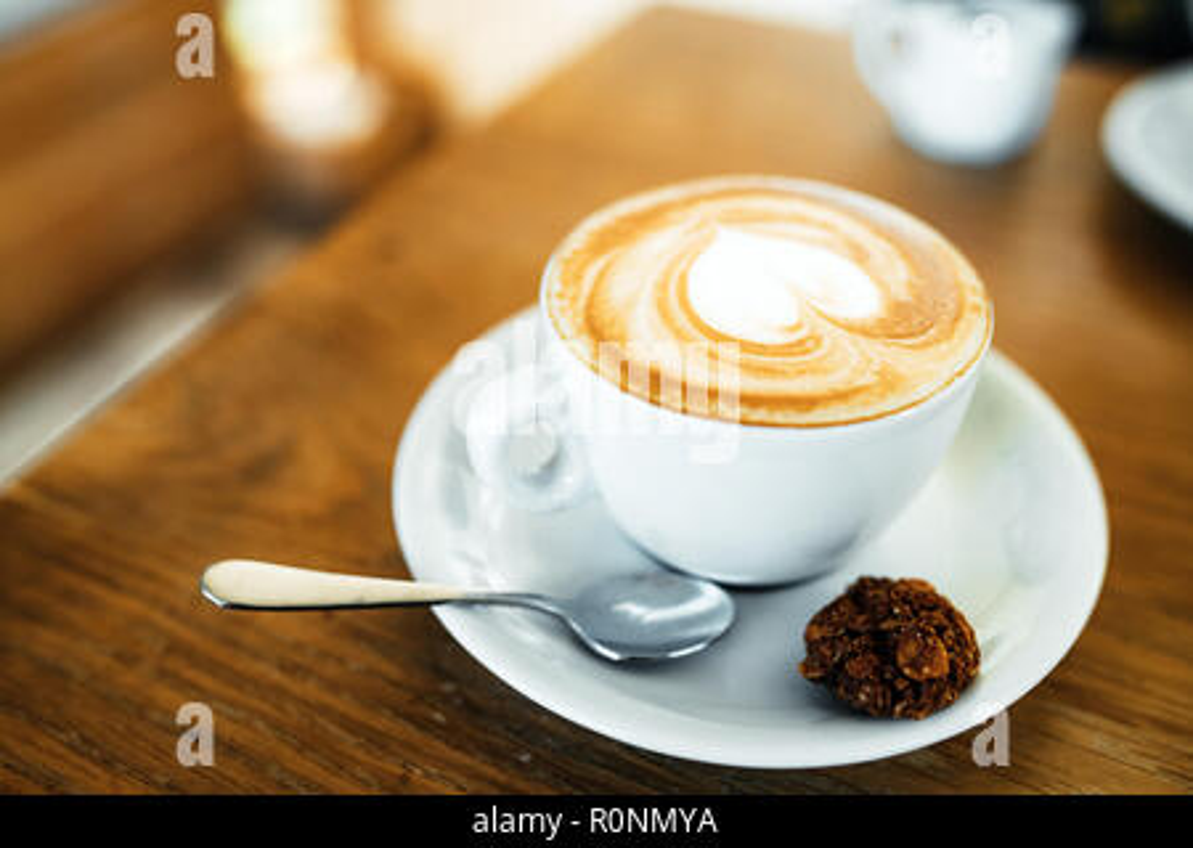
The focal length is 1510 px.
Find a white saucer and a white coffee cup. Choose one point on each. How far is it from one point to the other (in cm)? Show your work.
White saucer: pixel (748, 679), depth ~ 32.2 cm
White coffee cup: pixel (703, 467), depth ~ 31.5 cm
Offset in the image plane ~ 4.7 cm
Depth offset = 32.2 - 31.5 = 0.7 cm
Distance = sqrt(offset in the image plane**2 + depth offset**2) = sqrt(4.7**2 + 0.7**2) = 4.8 cm
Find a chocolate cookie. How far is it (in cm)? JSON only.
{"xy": [892, 647], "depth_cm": 30.9}
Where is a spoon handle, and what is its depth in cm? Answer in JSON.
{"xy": [316, 589], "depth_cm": 31.6}
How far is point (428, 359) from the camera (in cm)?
42.9
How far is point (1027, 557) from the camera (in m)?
0.34
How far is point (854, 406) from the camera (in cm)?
31.3
